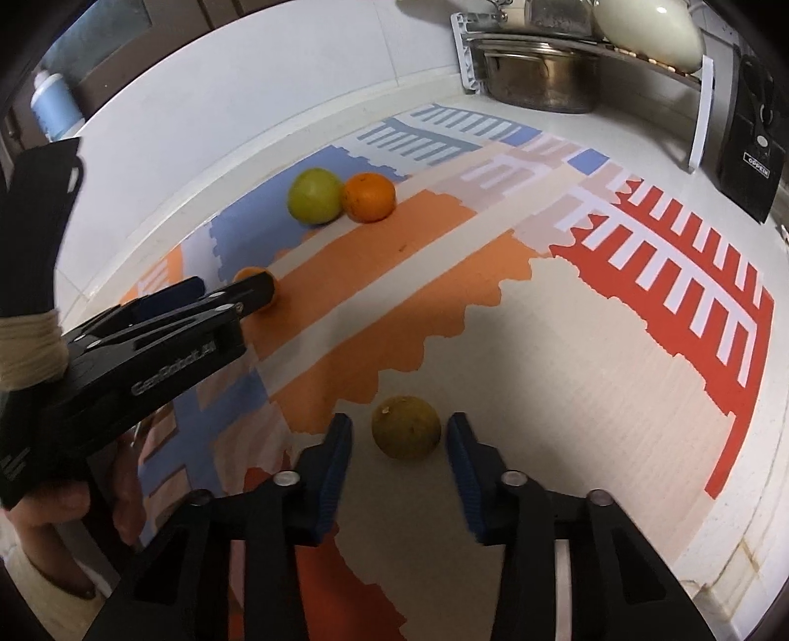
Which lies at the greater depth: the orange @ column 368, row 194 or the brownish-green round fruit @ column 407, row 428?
orange
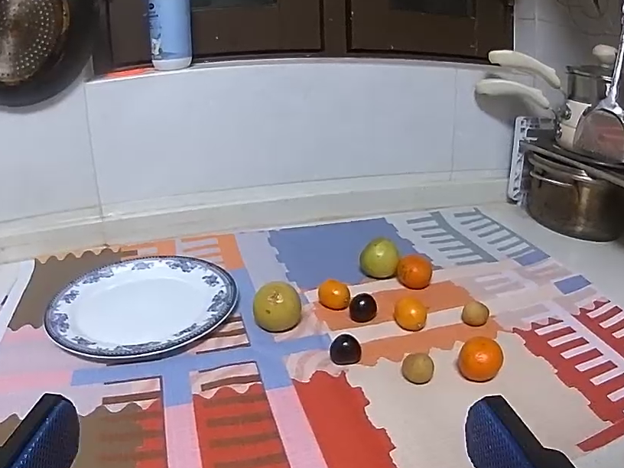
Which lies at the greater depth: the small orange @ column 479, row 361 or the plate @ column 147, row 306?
plate
